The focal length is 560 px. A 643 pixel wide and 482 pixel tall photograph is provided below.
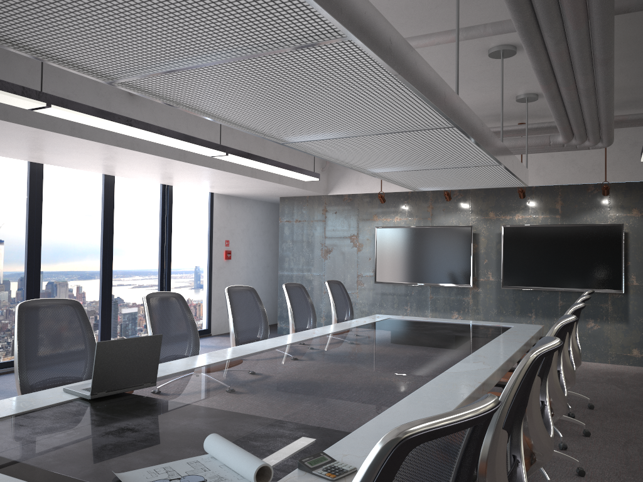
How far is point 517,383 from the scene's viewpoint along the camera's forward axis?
1.82 meters

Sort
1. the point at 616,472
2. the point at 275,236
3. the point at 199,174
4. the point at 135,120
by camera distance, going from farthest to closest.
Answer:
1. the point at 275,236
2. the point at 199,174
3. the point at 135,120
4. the point at 616,472

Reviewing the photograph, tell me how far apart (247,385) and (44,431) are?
106 centimetres

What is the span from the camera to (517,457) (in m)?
2.11

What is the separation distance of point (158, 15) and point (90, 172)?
631cm

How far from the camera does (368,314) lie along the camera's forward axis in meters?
9.48

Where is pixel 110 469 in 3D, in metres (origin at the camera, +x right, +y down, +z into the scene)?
(-0.68, 0.74, 1.80)

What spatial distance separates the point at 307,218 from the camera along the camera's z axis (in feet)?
33.1

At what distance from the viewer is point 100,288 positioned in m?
7.92

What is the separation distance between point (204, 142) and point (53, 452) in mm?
3751

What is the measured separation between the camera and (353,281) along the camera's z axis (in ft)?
31.6

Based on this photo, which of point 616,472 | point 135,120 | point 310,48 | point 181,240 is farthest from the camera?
point 181,240

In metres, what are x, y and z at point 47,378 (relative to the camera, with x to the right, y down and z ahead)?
(-1.58, 0.79, 3.21)

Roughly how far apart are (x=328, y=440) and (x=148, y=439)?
678 millimetres

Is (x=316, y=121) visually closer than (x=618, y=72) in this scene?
Yes

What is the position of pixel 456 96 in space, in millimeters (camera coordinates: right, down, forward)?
(849, -912, 3510)

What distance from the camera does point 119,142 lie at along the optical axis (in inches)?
226

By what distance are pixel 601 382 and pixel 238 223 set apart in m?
6.69

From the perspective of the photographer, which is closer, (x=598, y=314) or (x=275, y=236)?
(x=598, y=314)

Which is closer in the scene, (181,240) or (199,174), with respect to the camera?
(199,174)

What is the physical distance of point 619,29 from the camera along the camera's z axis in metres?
4.60

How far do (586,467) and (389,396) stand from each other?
2016 mm

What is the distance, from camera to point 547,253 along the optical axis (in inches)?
318
